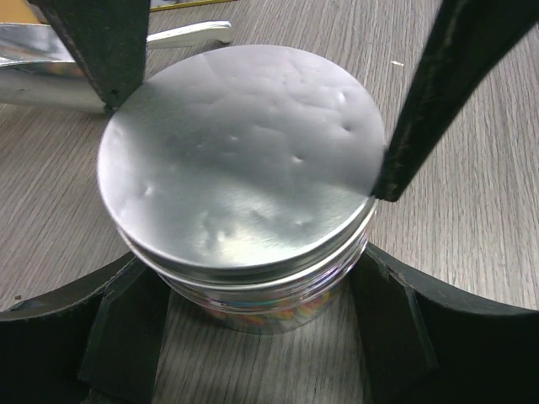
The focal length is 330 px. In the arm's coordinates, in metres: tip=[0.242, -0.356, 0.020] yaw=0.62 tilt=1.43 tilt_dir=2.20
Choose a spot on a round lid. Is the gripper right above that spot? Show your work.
Round lid: at (240, 159)
Going straight down, the gripper lands at: (262, 244)
Error right in the image ≈ -0.001 m
Error up in the image ≈ -0.009 m (measured in the arm's xy plane; from this camera angle, the point appears above the landing spot)
Image right, in the arm's axes = (cos(yaw), sin(yaw)) = (cos(0.62), sin(0.62)) = (0.814, 0.581)
Image up, in the arm's axes = (-sin(yaw), cos(yaw)) = (-0.581, 0.814)
Move = error right × image right + error up × image up = -0.001 × (0.814, 0.581) + (-0.009) × (-0.581, 0.814) = (0.004, -0.008) m
Target = tip + move = (0.242, -0.356) + (0.004, -0.008) = (0.246, -0.364) m
Distance to move = √(0.004² + (-0.008)²) = 0.009 m
Lined up (within 0.02 m)? 0.009 < 0.02, so yes
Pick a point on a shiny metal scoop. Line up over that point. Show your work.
Shiny metal scoop: at (40, 73)
Going straight down, the gripper lands at: (262, 244)
Error right in the image ≈ -0.099 m
Error up in the image ≈ 0.066 m
Image right, in the arm's axes = (cos(yaw), sin(yaw)) = (cos(0.62), sin(0.62)) = (0.814, 0.581)
Image up, in the arm's axes = (-sin(yaw), cos(yaw)) = (-0.581, 0.814)
Move = error right × image right + error up × image up = -0.099 × (0.814, 0.581) + 0.066 × (-0.581, 0.814) = (-0.119, -0.004) m
Target = tip + move = (0.242, -0.356) + (-0.119, -0.004) = (0.123, -0.360) m
Distance to move = √((-0.119)² + (-0.004)²) = 0.119 m
Already lined up (within 0.02 m)? 0.119 ≥ 0.02, so no
